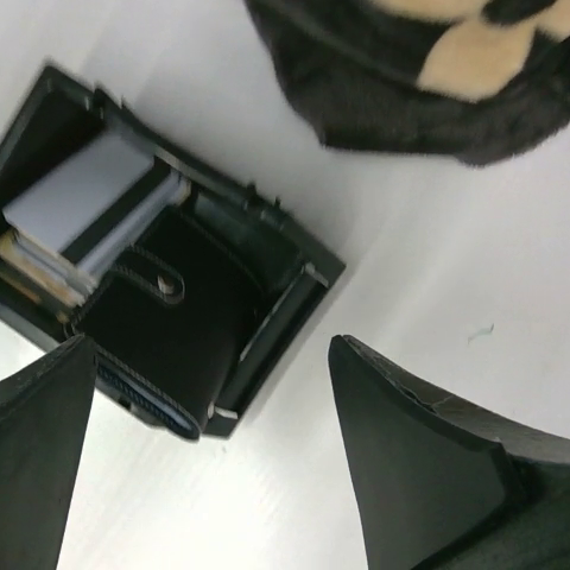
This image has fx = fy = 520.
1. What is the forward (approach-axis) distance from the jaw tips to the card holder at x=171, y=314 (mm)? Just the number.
69
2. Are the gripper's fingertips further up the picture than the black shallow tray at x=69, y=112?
no
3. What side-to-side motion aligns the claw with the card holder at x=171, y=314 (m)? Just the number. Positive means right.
-0.020
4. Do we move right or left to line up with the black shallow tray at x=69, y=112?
left
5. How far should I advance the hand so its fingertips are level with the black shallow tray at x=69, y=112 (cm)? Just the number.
15.6
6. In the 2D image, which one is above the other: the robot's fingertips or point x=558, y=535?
the robot's fingertips
